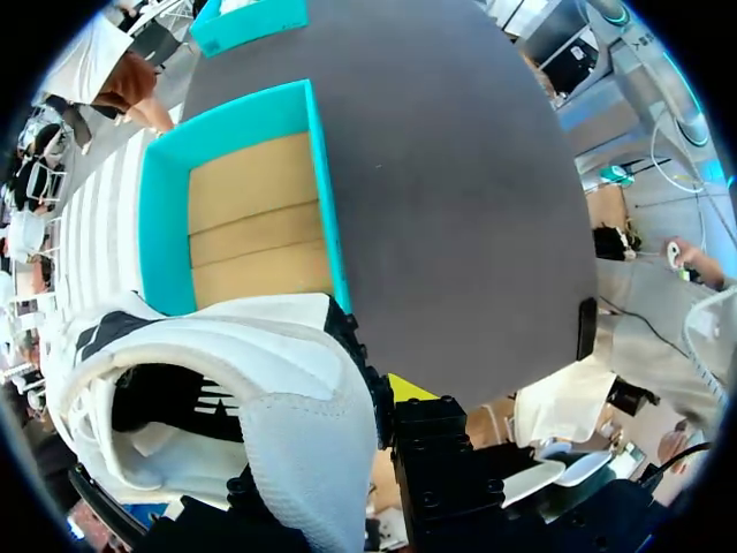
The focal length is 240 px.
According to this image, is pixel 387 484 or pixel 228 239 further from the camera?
pixel 387 484

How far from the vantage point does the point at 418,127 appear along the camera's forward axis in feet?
1.28

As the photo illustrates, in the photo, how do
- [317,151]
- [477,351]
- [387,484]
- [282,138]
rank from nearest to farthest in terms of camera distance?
[317,151], [282,138], [477,351], [387,484]

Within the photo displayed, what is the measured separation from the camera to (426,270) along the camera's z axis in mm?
406

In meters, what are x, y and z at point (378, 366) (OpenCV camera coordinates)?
(0.021, 0.149, 0.411)

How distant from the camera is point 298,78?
37.0cm

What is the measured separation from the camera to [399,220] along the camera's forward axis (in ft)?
1.31

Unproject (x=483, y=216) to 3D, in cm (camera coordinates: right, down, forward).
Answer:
(21.8, -12.3, 40.6)

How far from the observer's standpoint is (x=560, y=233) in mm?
418

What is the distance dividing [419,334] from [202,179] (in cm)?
51.1

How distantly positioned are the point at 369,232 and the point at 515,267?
29.4cm

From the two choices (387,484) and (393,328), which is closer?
(393,328)

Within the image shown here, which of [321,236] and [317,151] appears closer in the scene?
[317,151]

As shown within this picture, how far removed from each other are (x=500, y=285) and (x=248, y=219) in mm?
476

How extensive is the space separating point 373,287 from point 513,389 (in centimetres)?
39.0

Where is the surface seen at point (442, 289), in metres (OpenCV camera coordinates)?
(0.133, 0.013, 0.410)

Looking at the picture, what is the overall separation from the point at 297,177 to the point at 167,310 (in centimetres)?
31.4

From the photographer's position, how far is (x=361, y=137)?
387 mm

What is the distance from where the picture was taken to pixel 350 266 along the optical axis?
1.309 feet

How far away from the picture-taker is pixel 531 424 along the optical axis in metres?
0.82

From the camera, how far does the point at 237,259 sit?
1.254ft

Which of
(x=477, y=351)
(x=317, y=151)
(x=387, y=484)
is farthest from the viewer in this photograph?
(x=387, y=484)

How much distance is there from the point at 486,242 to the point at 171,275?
1.854 ft
